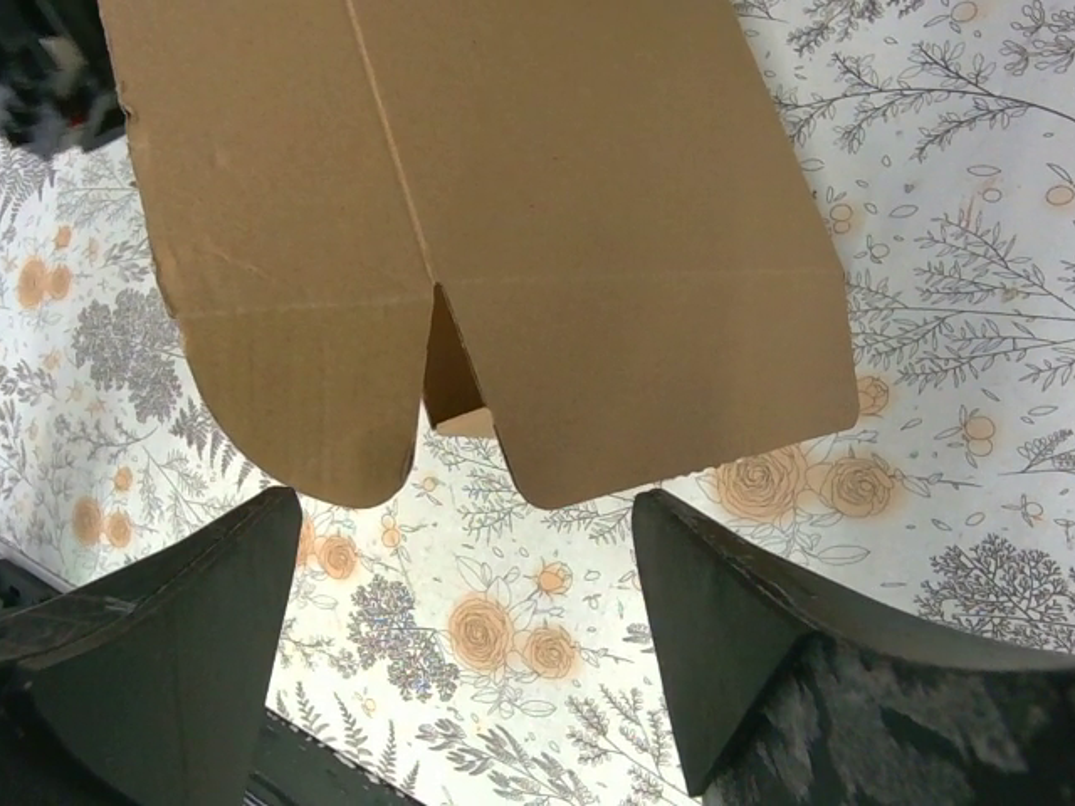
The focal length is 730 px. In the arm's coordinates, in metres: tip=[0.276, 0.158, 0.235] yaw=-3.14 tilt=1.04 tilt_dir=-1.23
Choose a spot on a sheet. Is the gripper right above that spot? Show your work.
Sheet: at (978, 109)
Where the gripper would land: (532, 494)
Error right in the picture ≈ 0.118 m
Error up in the picture ≈ 0.156 m
Picture right, in the arm's axes = (cos(yaw), sin(yaw)) = (cos(-3.14), sin(-3.14)) = (-1.000, -0.002)
Picture up, in the arm's axes = (-sin(yaw), cos(yaw)) = (0.002, -1.000)
Move = error right × picture right + error up × picture up = 0.118 × (-1.000, -0.002) + 0.156 × (0.002, -1.000) = (-0.118, -0.156) m
New position = tip + move = (0.276, 0.158) + (-0.118, -0.156) = (0.158, 0.002) m
Length of the move = √((-0.118)² + (-0.156)²) = 0.196 m
Lined up (within 0.02 m)? 0.196 ≥ 0.02, so no
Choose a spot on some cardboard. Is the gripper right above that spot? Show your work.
Cardboard: at (479, 202)
Where the gripper would land: (532, 494)
Error right in the picture ≈ -0.012 m
Error up in the picture ≈ 0.074 m
Picture right, in the arm's axes = (cos(yaw), sin(yaw)) = (cos(-3.14), sin(-3.14)) = (-1.000, -0.002)
Picture up, in the arm's axes = (-sin(yaw), cos(yaw)) = (0.002, -1.000)
Move = error right × picture right + error up × picture up = -0.012 × (-1.000, -0.002) + 0.074 × (0.002, -1.000) = (0.012, -0.074) m
New position = tip + move = (0.276, 0.158) + (0.012, -0.074) = (0.288, 0.084) m
Length of the move = √(0.012² + (-0.074)²) = 0.075 m
Lined up (within 0.02 m)? 0.075 ≥ 0.02, so no
